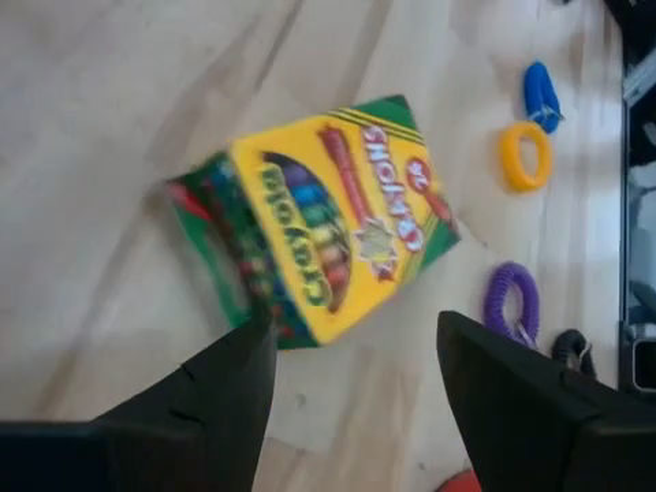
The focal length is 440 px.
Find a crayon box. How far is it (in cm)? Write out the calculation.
Location: (317, 226)
Edge pixels: (279, 126), (360, 319)
Size in pixels = √((360 - 279)² + (319 - 126)²) = 209 px
True size ≈ 7.3 cm
Depth = focal length · true size / size in pixels = 440 · 7.3 / 209 = 15.4 cm
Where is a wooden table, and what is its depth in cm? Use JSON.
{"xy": [32, 152], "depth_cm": 11.9}
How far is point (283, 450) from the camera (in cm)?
15.2
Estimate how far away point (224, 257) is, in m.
0.150
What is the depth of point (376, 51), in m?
0.224
